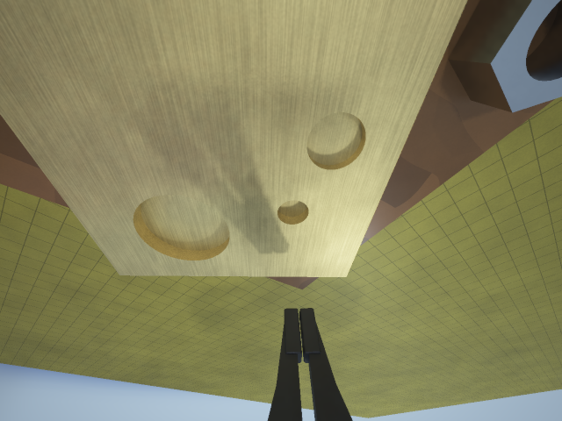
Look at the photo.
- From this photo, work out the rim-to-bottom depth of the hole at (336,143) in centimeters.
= 0.5
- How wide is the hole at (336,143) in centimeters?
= 2.4
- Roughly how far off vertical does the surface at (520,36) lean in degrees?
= 90
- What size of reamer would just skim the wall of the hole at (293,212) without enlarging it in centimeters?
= 1.6
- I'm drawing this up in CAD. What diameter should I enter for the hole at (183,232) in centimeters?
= 5.0
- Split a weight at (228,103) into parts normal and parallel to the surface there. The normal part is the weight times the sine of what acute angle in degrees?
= 90
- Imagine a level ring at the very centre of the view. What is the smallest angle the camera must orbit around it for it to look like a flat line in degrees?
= 51
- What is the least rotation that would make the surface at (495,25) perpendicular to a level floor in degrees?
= 0
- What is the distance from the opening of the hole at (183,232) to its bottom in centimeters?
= 0.8
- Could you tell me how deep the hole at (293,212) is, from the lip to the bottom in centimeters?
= 0.7
